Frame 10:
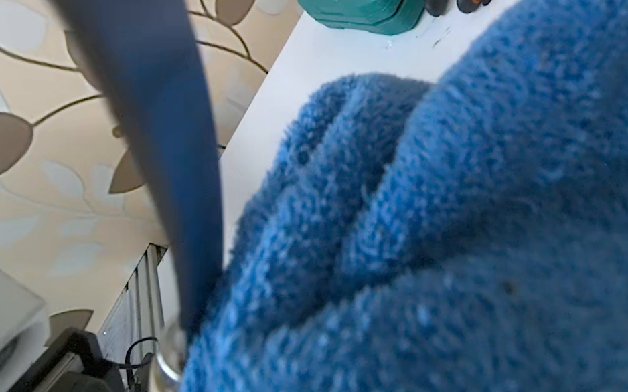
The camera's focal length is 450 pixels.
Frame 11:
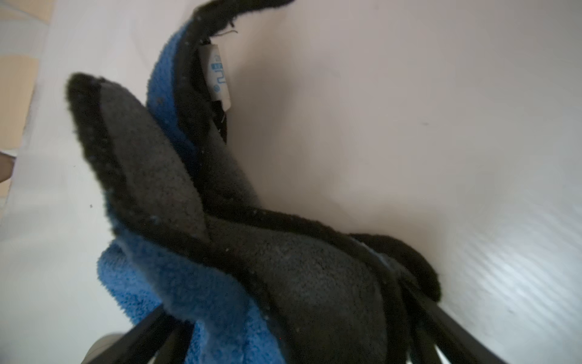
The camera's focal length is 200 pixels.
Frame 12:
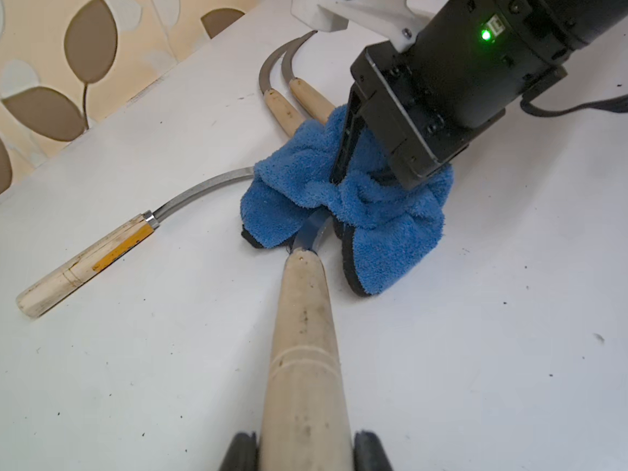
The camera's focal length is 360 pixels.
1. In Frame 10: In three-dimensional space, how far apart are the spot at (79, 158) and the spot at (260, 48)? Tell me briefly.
roughly 313 mm
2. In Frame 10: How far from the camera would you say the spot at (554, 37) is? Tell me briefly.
Approximately 65 mm.
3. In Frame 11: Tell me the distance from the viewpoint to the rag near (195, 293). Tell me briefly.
58 mm or so.
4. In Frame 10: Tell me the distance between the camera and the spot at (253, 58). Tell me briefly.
Roughly 705 mm.
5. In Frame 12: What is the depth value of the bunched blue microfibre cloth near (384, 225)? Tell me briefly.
257 mm.
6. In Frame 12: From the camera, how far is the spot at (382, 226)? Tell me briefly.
The camera is 257 mm from the spot at (382, 226).
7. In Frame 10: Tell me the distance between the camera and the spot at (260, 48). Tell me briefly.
Approximately 701 mm.
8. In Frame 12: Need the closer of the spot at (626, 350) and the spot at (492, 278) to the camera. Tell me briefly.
Looks like the spot at (626, 350).
